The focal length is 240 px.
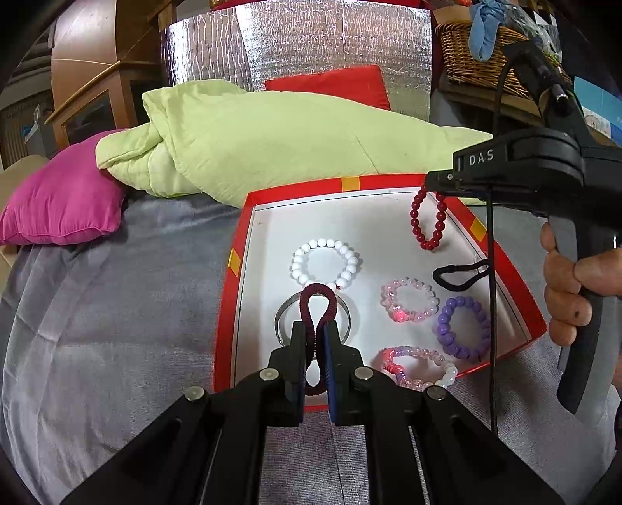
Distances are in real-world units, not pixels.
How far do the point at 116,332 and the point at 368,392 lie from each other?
263 mm

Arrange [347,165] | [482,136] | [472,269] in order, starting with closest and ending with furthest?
[472,269]
[347,165]
[482,136]

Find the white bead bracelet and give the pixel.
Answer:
(325, 264)

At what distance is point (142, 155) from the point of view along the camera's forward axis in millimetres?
275

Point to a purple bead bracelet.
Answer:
[463, 326]

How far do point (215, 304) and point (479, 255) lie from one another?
0.930ft

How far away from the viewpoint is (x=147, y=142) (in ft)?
0.870

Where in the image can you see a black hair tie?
[459, 274]

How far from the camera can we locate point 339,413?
0.064 m

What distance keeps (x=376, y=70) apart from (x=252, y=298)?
2.889 ft

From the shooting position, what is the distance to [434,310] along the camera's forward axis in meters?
0.180

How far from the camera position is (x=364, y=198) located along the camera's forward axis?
12.17 inches

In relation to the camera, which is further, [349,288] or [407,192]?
[407,192]

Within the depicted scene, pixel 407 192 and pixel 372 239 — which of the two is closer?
pixel 372 239

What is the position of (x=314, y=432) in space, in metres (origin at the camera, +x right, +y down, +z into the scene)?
(0.002, 0.109, 0.131)

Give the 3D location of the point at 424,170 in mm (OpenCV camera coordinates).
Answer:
(166, -141, 301)

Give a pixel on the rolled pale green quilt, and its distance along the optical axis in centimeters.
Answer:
[272,140], 27.1 centimeters

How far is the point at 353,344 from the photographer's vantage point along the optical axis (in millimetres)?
174

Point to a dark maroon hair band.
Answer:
(317, 299)

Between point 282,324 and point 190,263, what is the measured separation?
0.153 meters

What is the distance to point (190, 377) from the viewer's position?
16.1cm

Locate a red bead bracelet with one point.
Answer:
(428, 222)

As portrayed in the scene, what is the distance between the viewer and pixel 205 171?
271mm
